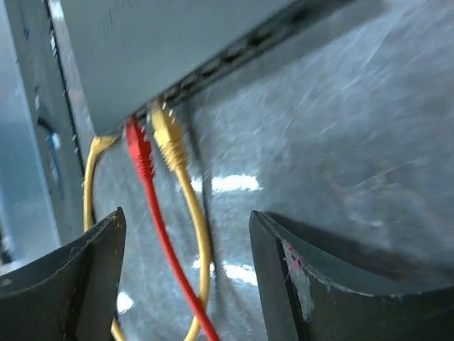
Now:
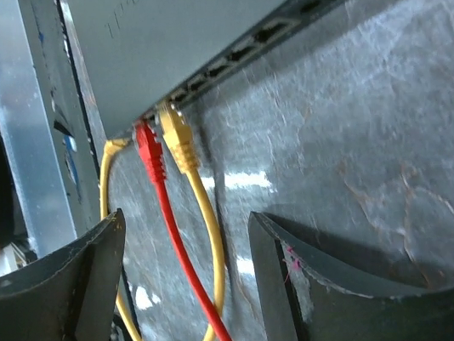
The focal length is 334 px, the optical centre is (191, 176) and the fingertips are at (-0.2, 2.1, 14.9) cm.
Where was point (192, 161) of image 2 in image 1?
[181, 159]
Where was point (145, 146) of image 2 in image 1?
[135, 144]
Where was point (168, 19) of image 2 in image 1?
[165, 21]
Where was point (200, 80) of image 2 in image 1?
[193, 80]
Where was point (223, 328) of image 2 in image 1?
[208, 322]
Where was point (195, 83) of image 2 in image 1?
[188, 84]
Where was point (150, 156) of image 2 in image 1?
[140, 153]
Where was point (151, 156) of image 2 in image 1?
[141, 154]
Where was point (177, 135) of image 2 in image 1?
[168, 133]
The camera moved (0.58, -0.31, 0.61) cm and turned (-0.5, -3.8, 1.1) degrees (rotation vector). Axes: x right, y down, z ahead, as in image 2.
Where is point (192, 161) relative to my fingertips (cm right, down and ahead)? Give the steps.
Same point in image 1: (181, 159)
Lens distortion: small
With the camera's turn undone = (181, 159) rotated by (0.5, 3.8, -1.1) degrees = (203, 156)
Parallax in x = 203 − 192 = 11 px
Pixels from centre = 203 − 191 = 12 px
Depth = (focal length × move right − pixels from centre × move ahead) ÷ parallax = (334 × 0.58 − 12 × 0.61) ÷ 11 = (193.72 − 7.32) ÷ 11 = 186.4 ÷ 11 = 16.9 cm
Right of the camera = (x − centre x) × depth ÷ focal length = (192 − 191) × 16.9 ÷ 334 = 0.1 cm
Down from the camera = (y − centre y) × depth ÷ focal length = (161 − 176) × 16.9 ÷ 334 = -0.8 cm
From the fingertips = (right, down, depth) − fingertips = (0.1, -0.8, 16.9) − (-0.2, 2.1, 14.9) = (0.3, -2.9, 2.0) cm
Is that point where the fingertips would close? no
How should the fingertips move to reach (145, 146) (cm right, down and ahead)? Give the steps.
Same point in image 1: (135, 144)
Lens distortion: small
With the camera's turn undone = (135, 144) rotated by (0.5, 3.8, -1.1) degrees = (157, 142)
Parallax in x = 157 − 145 = 12 px
Pixels from centre = 157 − 191 = -34 px
Depth = (focal length × move right − pixels from centre × move ahead) ÷ parallax = (334 × 0.58 − (-34) × 0.61) ÷ 12 = (193.72 − (-20.74)) ÷ 12 = 214.46 ÷ 12 = 17.9 cm
Right of the camera = (x − centre x) × depth ÷ focal length = (145 − 191) × 17.9 ÷ 334 = -2.5 cm
Down from the camera = (y − centre y) × depth ÷ focal length = (146 − 176) × 17.9 ÷ 334 = -1.6 cm
From the fingertips = (right, down, depth) − fingertips = (-2.5, -1.6, 17.9) − (-0.2, 2.1, 14.9) = (-2.3, -3.7, 3.0) cm
Is that point where the fingertips would close? no
